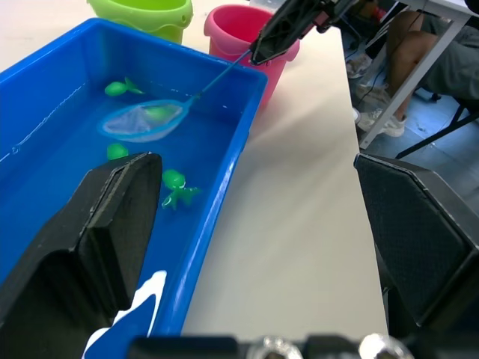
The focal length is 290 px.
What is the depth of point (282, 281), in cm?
24.0
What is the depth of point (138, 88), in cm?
31.2
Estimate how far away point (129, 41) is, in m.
0.281
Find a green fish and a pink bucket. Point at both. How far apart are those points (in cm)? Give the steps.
Green fish: pixel (174, 179), depth ~ 24.8 cm
Pink bucket: pixel (233, 26), depth ~ 33.8 cm
Offset in the image plane ~ 18.4 cm
Depth offset = 33.8 - 24.8 = 9.0 cm
Straight-line distance = sqrt(offset in the image plane**2 + depth offset**2) = sqrt(18.4**2 + 9.0**2) = 20.5 cm
